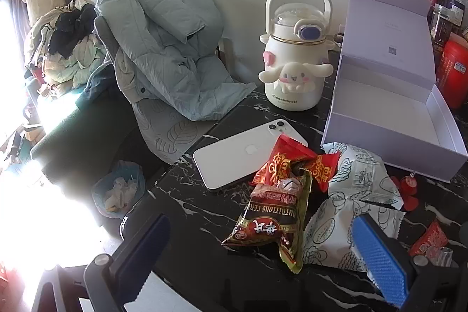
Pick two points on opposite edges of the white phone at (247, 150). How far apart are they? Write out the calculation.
Actual span ≈ 14.5 cm
Opposite edges: (199, 172), (295, 130)
Apparent span = √((295 - 199)² + (172 - 130)²) = 105 px
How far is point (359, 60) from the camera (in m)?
0.39
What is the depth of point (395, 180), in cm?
25.1
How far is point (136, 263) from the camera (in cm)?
6.9
